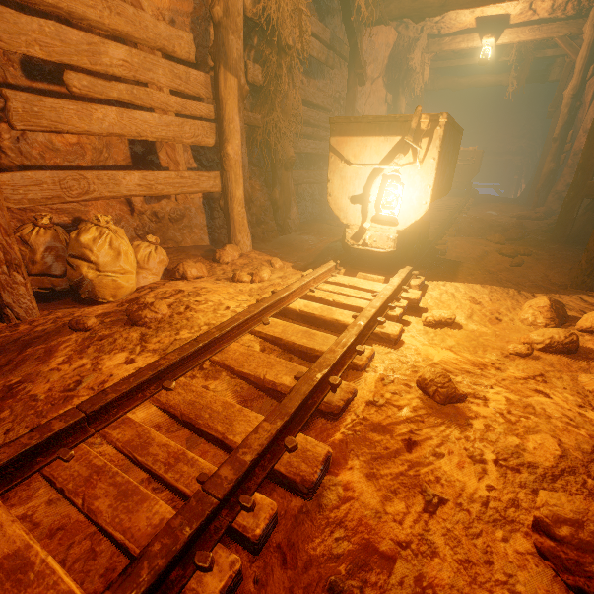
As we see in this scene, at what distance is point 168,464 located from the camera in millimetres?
1185

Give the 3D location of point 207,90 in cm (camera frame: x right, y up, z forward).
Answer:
(-103, 238, 369)

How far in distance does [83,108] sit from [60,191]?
72 centimetres

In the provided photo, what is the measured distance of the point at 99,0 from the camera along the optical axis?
261 cm

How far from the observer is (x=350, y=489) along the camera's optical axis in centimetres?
117

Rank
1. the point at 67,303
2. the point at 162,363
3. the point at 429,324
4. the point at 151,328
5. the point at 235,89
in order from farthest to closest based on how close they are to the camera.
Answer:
the point at 235,89, the point at 67,303, the point at 429,324, the point at 151,328, the point at 162,363

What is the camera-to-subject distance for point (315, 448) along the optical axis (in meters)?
1.26

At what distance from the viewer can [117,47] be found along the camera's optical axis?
2.81 metres

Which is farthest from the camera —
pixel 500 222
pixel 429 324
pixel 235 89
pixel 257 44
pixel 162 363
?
pixel 500 222

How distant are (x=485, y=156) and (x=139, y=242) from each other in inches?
806

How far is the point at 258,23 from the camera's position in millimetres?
4218

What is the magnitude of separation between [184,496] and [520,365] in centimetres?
207

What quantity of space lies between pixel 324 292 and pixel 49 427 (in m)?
2.07

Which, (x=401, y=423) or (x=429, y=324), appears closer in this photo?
(x=401, y=423)

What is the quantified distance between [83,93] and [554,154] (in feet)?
32.4

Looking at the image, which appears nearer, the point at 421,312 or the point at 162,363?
the point at 162,363

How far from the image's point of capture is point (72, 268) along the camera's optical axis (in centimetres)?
261

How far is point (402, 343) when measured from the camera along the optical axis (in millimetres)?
2225

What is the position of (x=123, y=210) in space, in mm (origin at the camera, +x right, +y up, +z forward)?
(-2102, 1047, 3887)

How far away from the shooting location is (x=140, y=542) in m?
0.94

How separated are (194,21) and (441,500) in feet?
16.0

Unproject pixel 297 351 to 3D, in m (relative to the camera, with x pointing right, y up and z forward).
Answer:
(0.00, -0.35, 2.01)

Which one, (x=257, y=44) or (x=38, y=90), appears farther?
(x=257, y=44)
